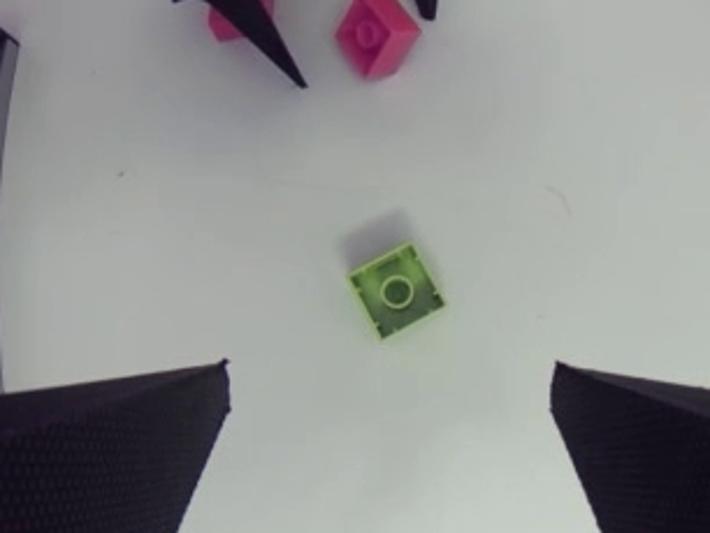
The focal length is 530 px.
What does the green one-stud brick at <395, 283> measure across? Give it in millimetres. That'd be about 31 millimetres.
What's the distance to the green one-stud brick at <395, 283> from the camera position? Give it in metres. 0.222 metres from the camera.
